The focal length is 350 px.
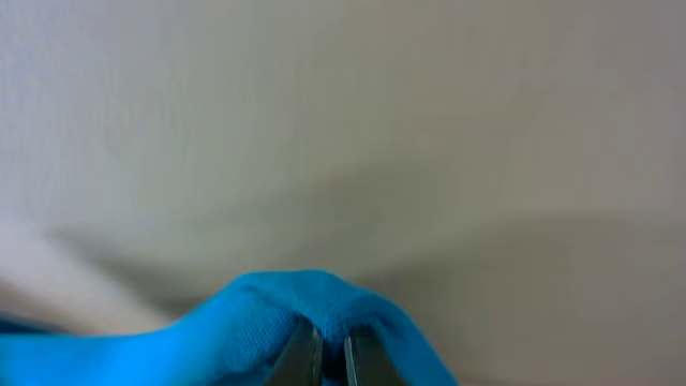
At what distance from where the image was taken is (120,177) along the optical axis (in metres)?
0.262

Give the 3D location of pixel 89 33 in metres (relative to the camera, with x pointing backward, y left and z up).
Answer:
(-0.179, 0.130, 0.083)

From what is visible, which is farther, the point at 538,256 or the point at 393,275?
the point at 393,275

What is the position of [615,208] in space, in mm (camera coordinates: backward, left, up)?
(-177, -142, -8)

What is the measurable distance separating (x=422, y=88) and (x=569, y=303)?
0.202 meters

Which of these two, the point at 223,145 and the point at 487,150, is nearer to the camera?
the point at 487,150

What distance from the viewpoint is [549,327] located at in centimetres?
27.3

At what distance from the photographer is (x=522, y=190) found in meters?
0.181

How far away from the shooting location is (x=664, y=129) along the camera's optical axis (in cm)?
15.1

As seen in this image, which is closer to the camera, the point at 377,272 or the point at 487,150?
the point at 487,150

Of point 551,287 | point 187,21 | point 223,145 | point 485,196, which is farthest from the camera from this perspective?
point 551,287

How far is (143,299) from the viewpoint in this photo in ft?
1.219

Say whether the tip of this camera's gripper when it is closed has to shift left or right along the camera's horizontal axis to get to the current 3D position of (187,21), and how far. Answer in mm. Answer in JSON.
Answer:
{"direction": "left", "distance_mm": 72}

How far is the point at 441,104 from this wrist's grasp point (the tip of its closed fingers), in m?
0.112

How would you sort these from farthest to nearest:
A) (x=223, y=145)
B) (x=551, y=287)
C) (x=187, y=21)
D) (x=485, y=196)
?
(x=551, y=287)
(x=223, y=145)
(x=485, y=196)
(x=187, y=21)

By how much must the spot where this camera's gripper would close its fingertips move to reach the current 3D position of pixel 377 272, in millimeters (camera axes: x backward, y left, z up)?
(-179, -30, -29)

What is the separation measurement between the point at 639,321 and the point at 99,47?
1.274 ft

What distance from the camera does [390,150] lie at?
18.3 centimetres

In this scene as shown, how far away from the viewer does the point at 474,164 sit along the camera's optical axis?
0.177 metres

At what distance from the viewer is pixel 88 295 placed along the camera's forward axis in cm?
37.0

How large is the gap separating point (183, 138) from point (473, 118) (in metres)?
0.169

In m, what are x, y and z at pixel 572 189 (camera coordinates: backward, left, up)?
(-0.174, -0.118, 0.002)

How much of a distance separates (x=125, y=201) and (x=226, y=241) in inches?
3.42

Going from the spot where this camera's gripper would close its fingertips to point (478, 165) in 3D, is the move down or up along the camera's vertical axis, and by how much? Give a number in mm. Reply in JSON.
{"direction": "up", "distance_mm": 48}

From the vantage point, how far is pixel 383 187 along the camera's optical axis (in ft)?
0.670

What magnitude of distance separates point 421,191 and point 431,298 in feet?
0.406

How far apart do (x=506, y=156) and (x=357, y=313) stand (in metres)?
0.125
